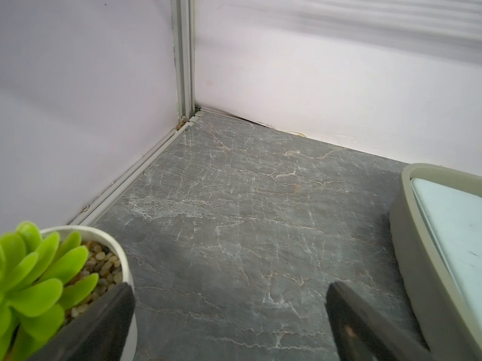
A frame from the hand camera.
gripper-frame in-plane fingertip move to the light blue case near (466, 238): right: 0.232m / down: 0.049m
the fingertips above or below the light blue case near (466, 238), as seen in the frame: below
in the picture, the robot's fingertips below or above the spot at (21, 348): above
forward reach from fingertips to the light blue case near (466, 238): 0.087m
